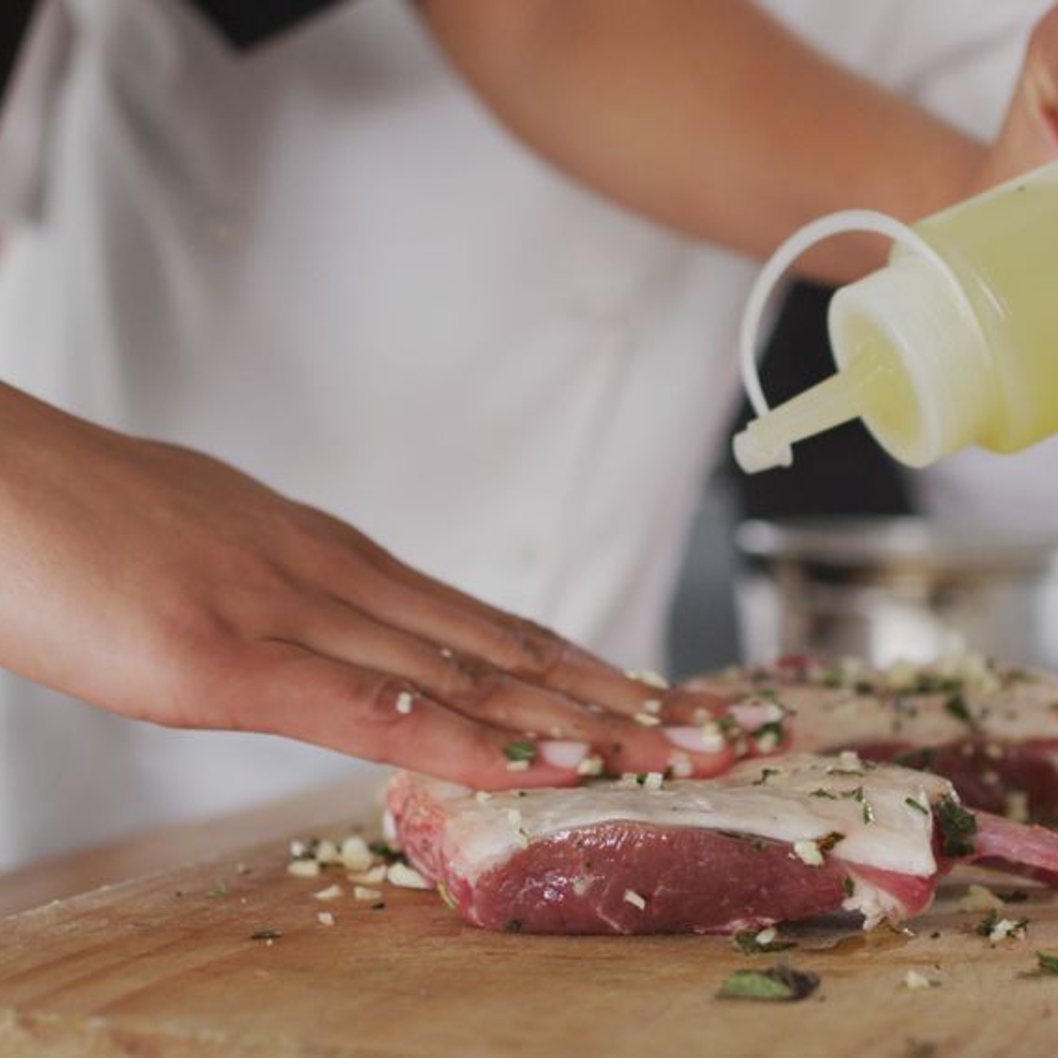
The range from the camera to the stainless steel pot near (967, 596) is 1.163 meters.
The range from the camera to the metal pot rim near (960, 546) is 1.171 meters.
The bottle nozzle near (802, 420) lies at roughly 0.703 meters from the camera.
Out of point (606, 474) and the raw meat near (730, 851), the one further from the camera is point (606, 474).
The z-distance from the camera to point (399, 268) is 1.197 meters.
